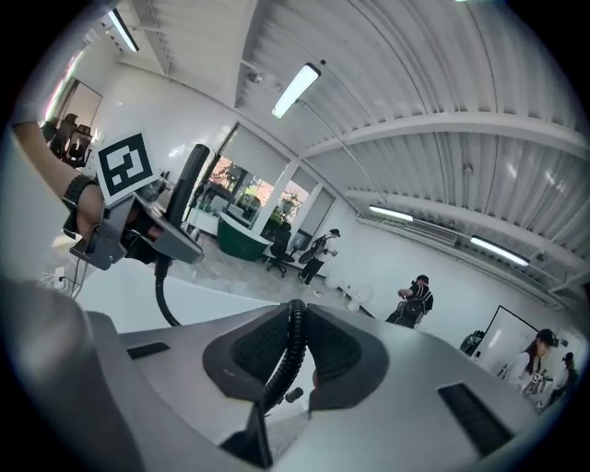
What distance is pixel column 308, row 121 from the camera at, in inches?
78.6 inches

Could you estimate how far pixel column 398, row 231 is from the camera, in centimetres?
335.1 centimetres

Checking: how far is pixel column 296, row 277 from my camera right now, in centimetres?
367.5 centimetres

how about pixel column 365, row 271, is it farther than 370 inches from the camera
Nope

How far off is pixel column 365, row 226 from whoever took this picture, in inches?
182.3 inches

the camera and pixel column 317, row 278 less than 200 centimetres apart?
Nope

